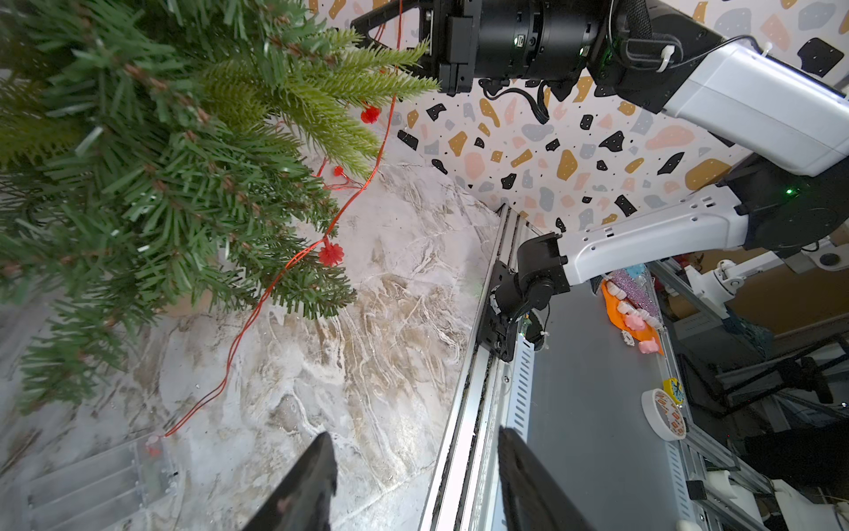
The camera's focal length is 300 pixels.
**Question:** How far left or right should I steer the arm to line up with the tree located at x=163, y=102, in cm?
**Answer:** left by 9.6

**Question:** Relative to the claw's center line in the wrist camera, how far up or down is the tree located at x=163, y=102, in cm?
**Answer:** up by 9.2

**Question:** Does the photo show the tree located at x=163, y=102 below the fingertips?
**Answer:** no

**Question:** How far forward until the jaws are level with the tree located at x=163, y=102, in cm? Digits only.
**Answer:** 6.5

